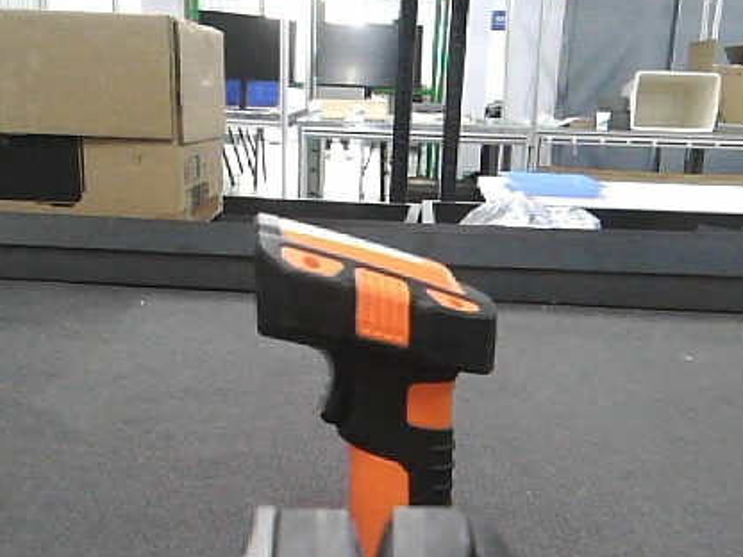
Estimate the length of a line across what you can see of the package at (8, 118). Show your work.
True size: about 21.7 cm
Edge pixels: (5, 209), (13, 11)
Size in the image = sqrt((13 - 5)^2 + (209 - 11)^2) = 198 px
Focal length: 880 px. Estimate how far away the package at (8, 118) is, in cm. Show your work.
Depth = focal length * true size / size in the image = 880 * 21.7 / 198 = 96.4 cm
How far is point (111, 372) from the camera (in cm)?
72.3
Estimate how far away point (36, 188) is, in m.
1.01
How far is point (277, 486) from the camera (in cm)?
53.5
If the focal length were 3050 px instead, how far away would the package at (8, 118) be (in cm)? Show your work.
Depth = focal length * true size / size in the image = 3050 * 21.7 / 198 = 334.3 cm
